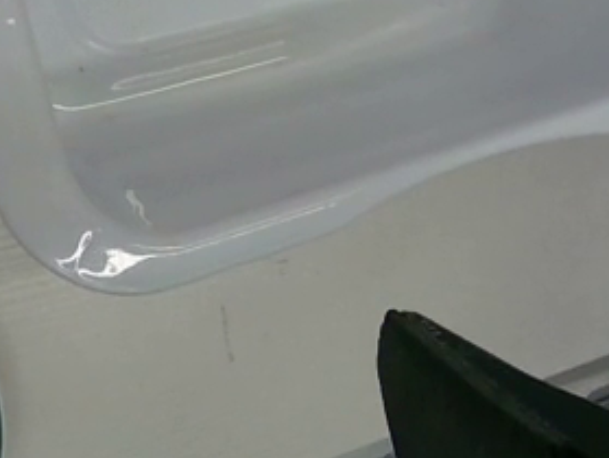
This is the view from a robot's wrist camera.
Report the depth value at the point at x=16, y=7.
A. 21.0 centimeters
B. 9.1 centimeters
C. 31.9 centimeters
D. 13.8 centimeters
A

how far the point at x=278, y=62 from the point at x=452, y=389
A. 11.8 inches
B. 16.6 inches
A

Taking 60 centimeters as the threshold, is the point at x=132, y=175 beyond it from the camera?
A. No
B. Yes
A

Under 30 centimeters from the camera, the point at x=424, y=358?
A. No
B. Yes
B

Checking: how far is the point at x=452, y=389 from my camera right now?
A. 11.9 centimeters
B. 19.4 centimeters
A

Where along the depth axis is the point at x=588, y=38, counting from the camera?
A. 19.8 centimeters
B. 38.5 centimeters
B

